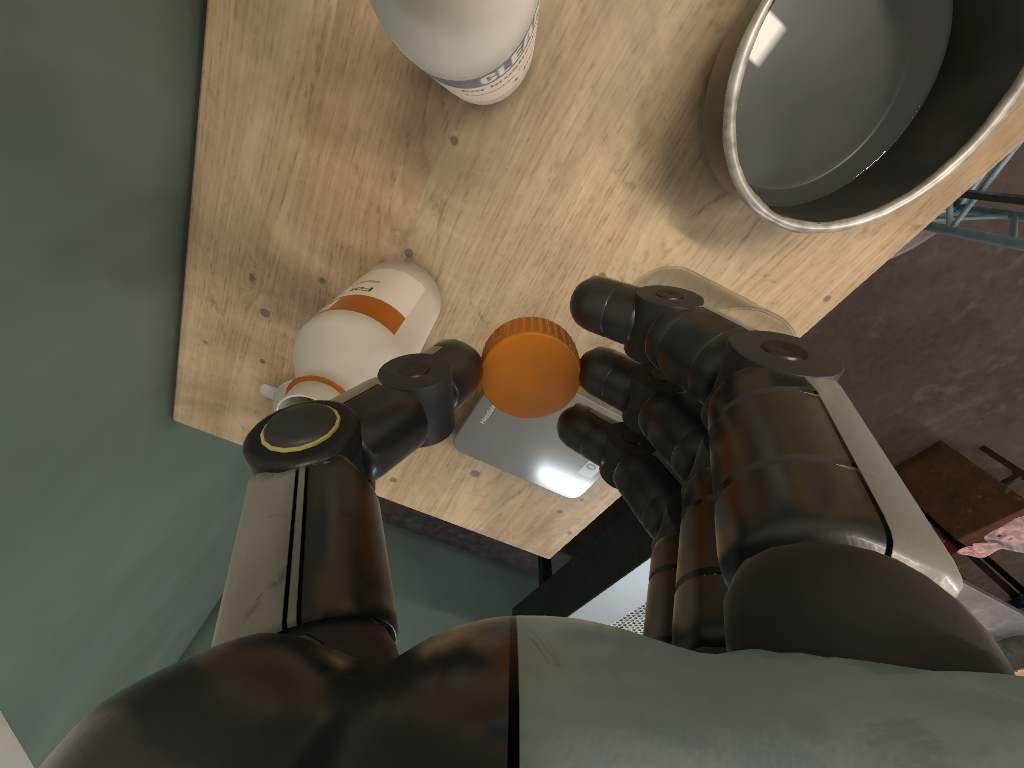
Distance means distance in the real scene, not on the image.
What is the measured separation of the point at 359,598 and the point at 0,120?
36.2 centimetres

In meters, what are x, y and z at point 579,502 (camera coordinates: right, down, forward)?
(0.111, 0.195, 0.601)

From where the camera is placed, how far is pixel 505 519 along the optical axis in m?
0.630

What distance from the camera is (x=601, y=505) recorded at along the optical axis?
60.4cm

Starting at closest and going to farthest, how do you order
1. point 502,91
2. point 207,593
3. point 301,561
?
point 301,561, point 502,91, point 207,593

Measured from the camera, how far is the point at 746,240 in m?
0.375

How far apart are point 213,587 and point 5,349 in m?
1.427

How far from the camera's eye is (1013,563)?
2.150 meters

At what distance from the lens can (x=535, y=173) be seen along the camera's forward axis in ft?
1.139

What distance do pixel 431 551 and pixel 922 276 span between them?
8.063 ft

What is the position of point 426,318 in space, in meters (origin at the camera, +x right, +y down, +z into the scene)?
(-0.082, -0.063, 0.352)

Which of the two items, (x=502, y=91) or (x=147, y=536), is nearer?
(x=502, y=91)

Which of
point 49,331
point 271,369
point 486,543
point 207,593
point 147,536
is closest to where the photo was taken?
point 49,331

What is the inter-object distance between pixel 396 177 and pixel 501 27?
214mm

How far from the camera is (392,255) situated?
1.286 feet

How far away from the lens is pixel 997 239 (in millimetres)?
699

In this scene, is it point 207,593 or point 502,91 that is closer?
point 502,91

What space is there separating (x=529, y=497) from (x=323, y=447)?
0.537 meters

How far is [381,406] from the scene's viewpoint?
0.112 metres

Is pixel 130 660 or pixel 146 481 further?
pixel 130 660

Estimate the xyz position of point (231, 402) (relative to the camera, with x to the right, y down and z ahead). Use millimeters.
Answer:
(-388, 26, 506)

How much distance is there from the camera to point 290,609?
0.197 ft

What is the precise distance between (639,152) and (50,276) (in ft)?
1.610
